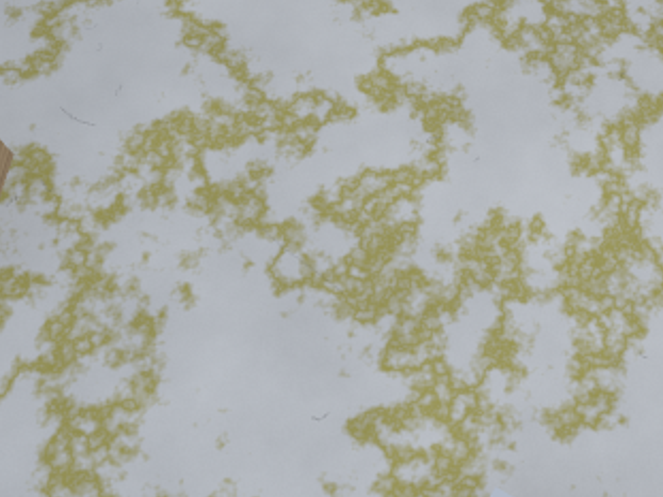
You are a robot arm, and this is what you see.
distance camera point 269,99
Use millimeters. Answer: 480 mm.
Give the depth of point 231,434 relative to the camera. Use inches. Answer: 17 in.
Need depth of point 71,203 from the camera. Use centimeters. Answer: 47 cm.
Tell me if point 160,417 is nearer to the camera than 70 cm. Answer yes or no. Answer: Yes.
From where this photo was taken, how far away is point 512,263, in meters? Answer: 0.44 m.
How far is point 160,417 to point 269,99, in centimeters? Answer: 14 cm.
